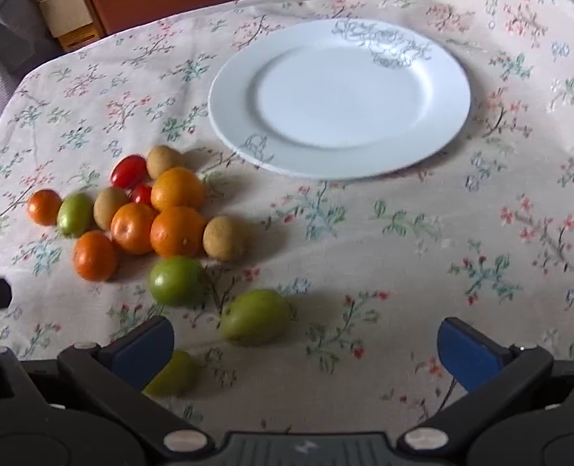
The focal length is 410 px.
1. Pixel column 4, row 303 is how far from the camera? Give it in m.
Approx. 0.183 m
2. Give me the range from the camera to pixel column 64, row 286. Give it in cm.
Approx. 25.1 cm
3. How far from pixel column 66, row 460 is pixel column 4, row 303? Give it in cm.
Approx. 18.1 cm
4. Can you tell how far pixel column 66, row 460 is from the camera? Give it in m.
Approx. 0.048 m
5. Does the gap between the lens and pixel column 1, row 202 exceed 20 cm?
Yes
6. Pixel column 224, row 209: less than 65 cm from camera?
Yes
